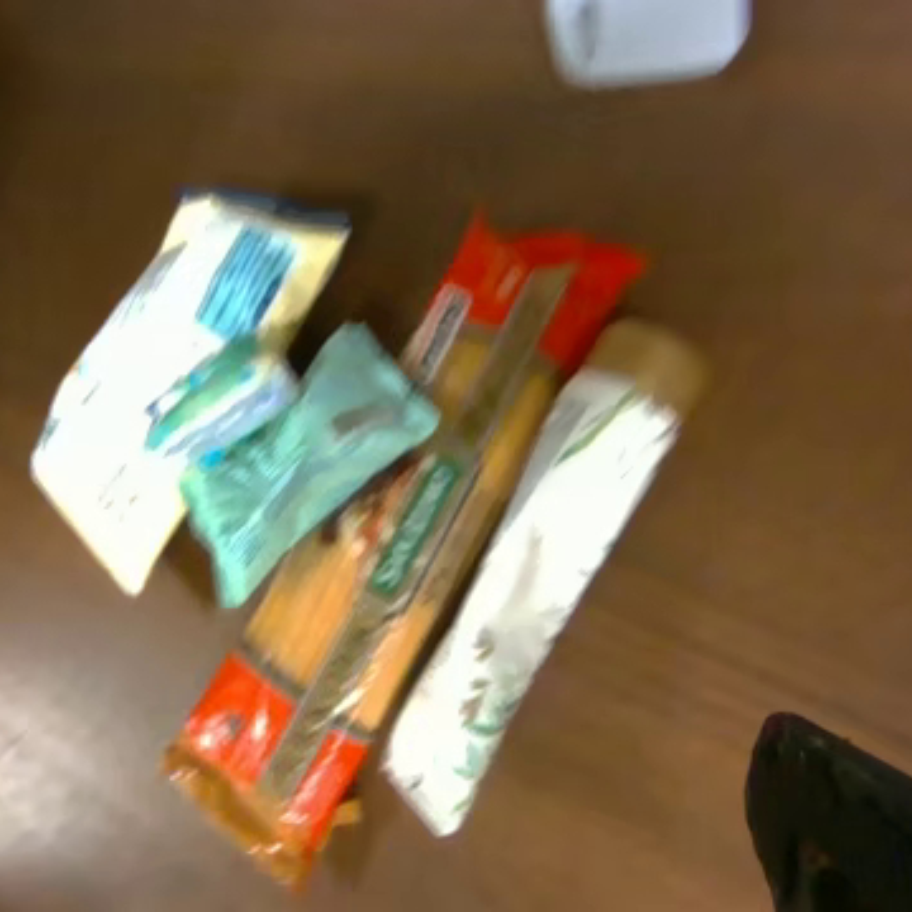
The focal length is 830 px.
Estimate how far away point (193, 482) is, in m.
0.395
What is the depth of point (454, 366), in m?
0.372
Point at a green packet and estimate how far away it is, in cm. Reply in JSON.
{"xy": [361, 419], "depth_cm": 35.9}
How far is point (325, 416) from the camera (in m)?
0.363
